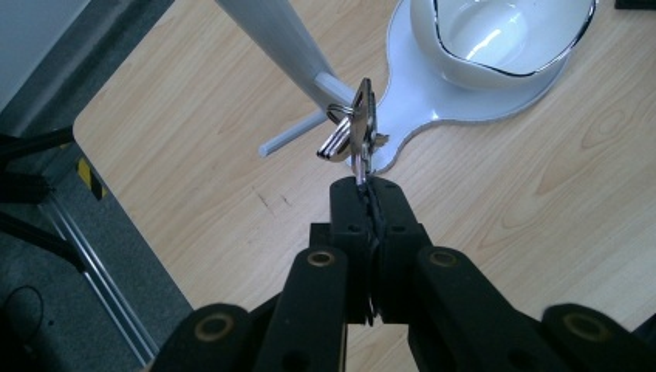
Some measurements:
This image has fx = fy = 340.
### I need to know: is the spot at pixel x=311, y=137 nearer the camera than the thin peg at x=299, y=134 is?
no

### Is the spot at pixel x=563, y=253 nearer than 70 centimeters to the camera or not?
yes

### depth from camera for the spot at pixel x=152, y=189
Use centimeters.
Roughly 41.7 centimeters.

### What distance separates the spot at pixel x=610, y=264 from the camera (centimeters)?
I'd say 28.7 centimeters.

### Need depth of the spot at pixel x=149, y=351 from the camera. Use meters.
Looks like 1.108 meters.

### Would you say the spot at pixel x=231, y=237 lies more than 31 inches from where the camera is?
no

